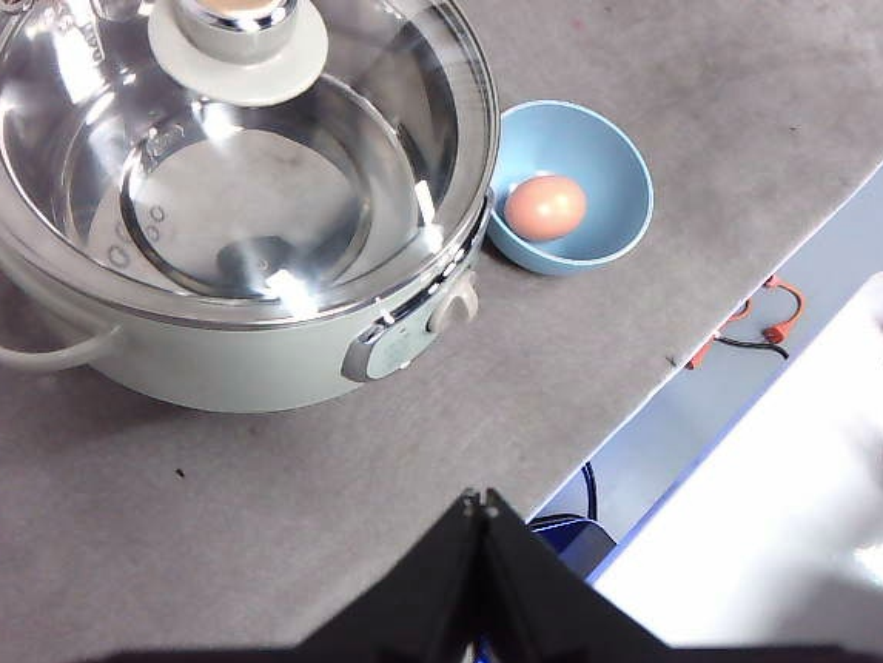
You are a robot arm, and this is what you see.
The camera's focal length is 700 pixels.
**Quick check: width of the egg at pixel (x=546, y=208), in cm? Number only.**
5.5

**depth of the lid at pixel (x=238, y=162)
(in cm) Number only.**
41.8

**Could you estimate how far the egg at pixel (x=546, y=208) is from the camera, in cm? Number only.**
45.0

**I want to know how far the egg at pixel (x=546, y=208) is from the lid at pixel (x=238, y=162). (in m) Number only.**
0.190

